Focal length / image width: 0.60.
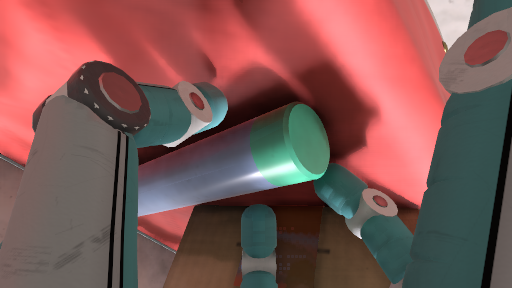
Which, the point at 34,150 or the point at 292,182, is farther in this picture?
the point at 292,182

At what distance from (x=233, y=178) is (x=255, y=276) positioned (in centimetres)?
4.9

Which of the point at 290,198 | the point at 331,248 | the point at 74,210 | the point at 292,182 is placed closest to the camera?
the point at 74,210

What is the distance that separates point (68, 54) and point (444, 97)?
17.6cm

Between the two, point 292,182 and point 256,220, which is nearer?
point 292,182

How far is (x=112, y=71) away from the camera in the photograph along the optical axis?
0.231 ft

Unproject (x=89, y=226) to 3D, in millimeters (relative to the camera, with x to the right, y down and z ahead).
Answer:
(-25, 12, 46)

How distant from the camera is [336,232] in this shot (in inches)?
7.20

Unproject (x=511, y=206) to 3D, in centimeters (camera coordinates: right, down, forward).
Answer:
(3.3, 0.8, 4.0)

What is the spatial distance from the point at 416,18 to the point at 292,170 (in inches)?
3.54

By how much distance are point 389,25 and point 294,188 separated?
4.39 inches

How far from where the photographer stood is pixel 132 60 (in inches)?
5.35

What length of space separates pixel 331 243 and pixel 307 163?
83 mm

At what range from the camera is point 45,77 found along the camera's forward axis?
16.0 centimetres

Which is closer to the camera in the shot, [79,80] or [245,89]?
[79,80]

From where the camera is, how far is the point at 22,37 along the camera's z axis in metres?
0.140

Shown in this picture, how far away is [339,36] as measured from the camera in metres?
0.105

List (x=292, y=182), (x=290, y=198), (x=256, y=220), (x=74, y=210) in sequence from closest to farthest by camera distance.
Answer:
1. (x=74, y=210)
2. (x=292, y=182)
3. (x=256, y=220)
4. (x=290, y=198)

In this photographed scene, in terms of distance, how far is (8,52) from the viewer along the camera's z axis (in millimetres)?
151

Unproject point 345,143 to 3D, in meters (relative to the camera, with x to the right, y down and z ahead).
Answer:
(0.042, 0.000, 0.146)

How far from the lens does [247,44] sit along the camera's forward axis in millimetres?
116

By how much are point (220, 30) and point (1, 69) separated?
0.427ft

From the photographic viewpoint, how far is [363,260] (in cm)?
16.7
